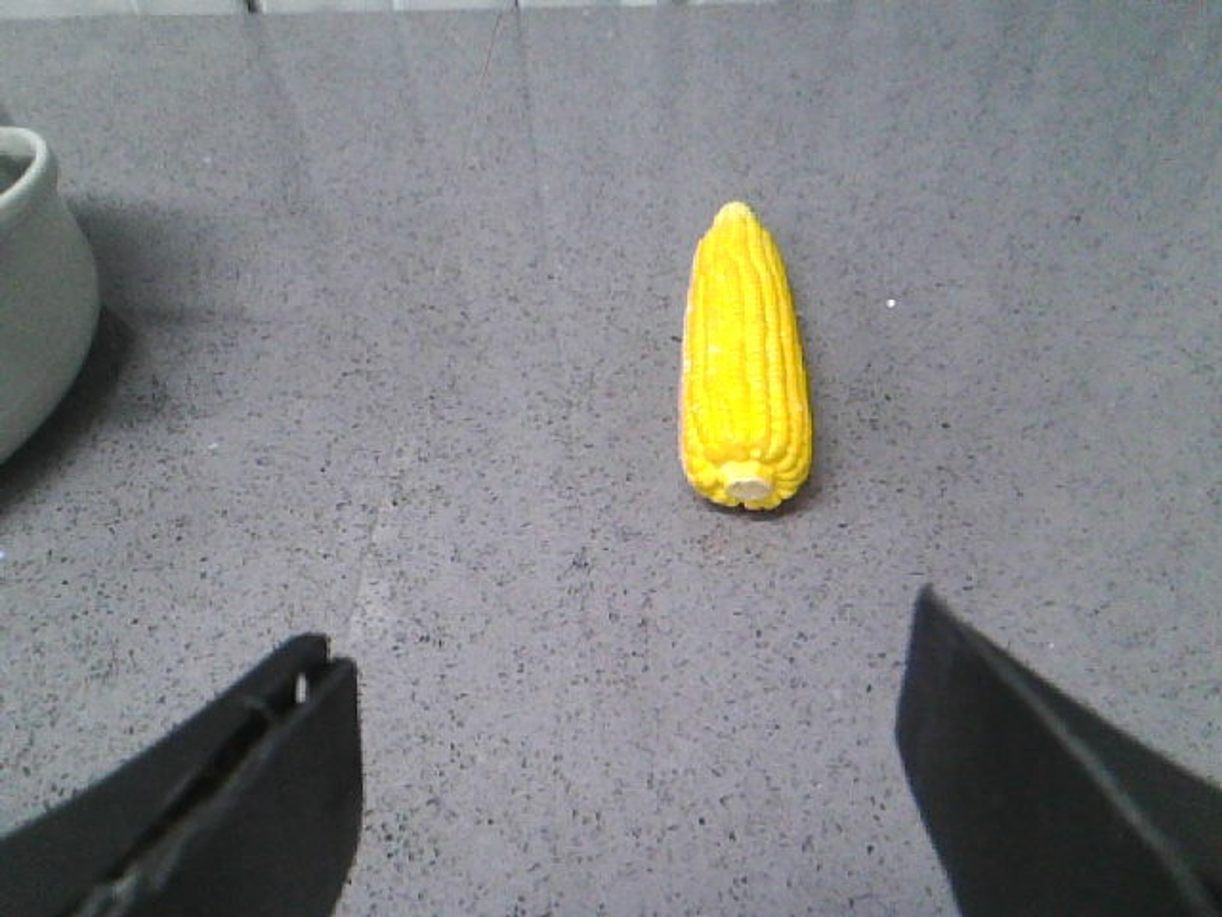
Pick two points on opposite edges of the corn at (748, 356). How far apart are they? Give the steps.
True size: about 4.8 cm
Opposite edges: (682, 356), (800, 356)
Size in the image = 800 - 682 = 118 px
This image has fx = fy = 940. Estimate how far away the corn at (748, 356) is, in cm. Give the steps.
Distance from the camera = focal length * true size / size in the image = 940 * 4.8 / 118 = 38.2 cm
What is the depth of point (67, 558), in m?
0.373
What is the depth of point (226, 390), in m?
0.433
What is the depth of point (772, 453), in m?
0.349
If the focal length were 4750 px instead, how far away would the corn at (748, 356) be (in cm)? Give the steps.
Distance from the camera = focal length * true size / size in the image = 4750 * 4.8 / 118 = 193.2 cm
